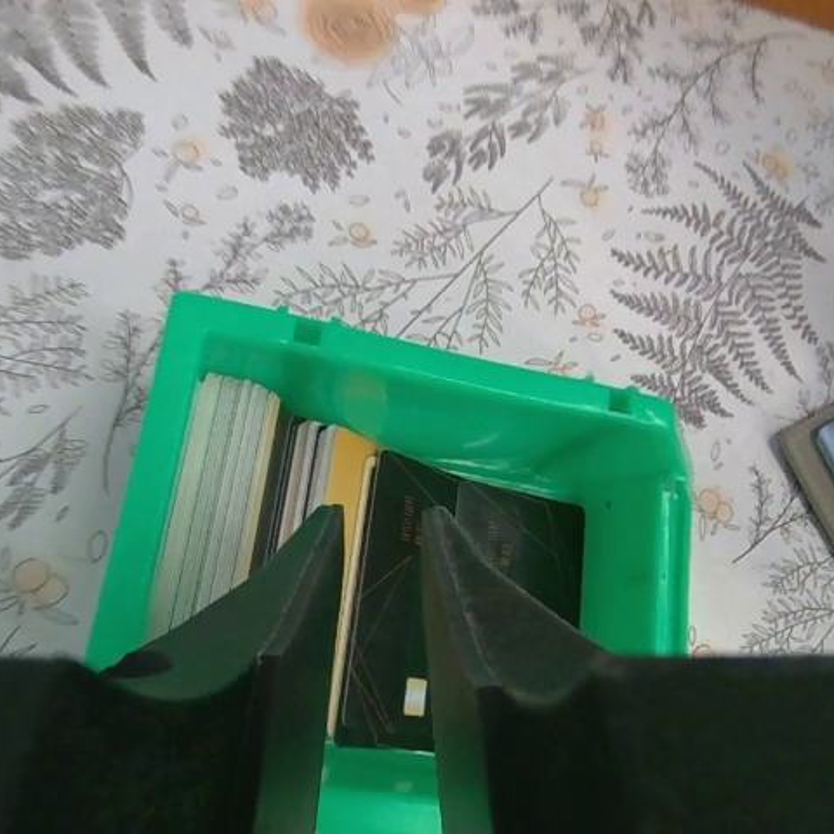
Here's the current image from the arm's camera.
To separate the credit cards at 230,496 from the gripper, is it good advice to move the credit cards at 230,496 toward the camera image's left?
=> yes
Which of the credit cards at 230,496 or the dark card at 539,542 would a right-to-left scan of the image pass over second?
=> the credit cards
